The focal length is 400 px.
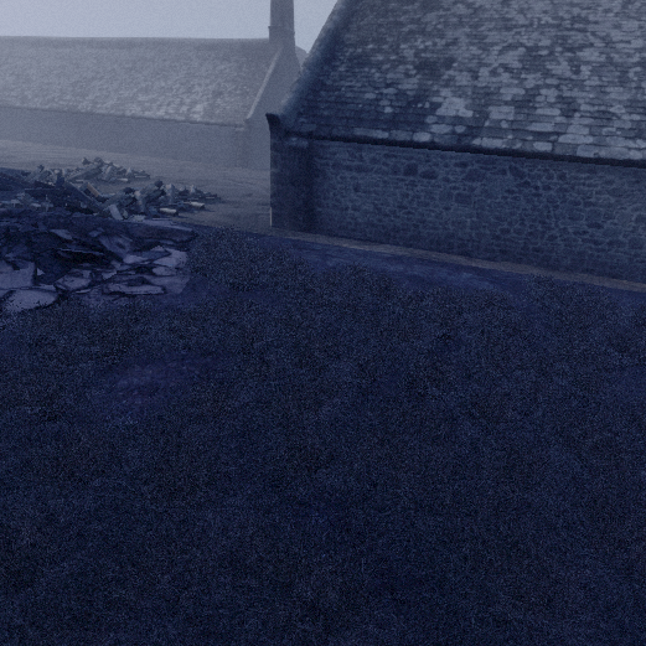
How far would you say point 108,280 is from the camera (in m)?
8.03

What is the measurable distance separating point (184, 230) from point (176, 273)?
2887 millimetres

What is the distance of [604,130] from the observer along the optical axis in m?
9.54

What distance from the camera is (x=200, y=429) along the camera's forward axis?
380 cm

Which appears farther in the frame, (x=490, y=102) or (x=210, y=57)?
(x=210, y=57)

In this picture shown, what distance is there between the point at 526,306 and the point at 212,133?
29.7m

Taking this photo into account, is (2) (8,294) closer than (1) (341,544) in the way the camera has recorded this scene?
No

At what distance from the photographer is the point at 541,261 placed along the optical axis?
10.8 metres

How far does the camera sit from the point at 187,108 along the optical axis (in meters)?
31.9

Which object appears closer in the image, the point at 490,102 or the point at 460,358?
the point at 460,358

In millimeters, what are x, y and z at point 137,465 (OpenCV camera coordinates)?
(-1539, 1195, 3366)

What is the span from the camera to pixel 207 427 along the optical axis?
378cm

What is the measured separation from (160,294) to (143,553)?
5704 mm

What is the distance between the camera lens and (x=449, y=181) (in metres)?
11.0

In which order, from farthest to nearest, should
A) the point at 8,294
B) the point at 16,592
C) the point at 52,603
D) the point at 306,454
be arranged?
the point at 8,294, the point at 306,454, the point at 16,592, the point at 52,603

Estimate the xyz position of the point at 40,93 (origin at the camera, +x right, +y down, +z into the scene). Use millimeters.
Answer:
(-24958, -20298, 37655)

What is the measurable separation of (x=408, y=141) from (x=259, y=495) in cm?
1036

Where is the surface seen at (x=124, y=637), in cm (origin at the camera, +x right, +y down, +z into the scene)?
(-108, 173, 218)

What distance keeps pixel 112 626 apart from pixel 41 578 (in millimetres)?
553

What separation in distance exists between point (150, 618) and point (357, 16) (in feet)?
53.9

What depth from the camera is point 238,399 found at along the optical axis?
4.36 meters

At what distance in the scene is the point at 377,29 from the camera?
13.0m

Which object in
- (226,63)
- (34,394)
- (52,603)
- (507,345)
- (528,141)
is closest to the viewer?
(52,603)
